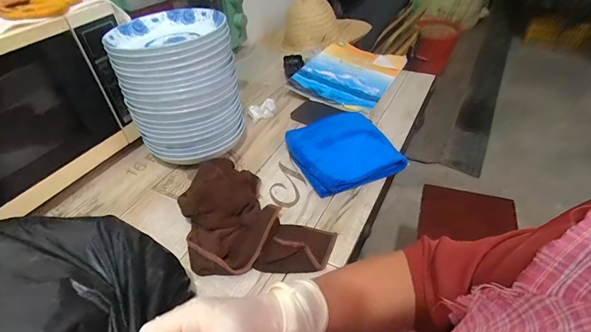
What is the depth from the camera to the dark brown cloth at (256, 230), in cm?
51.3
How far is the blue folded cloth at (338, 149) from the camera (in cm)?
60.9
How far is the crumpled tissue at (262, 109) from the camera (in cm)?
72.3
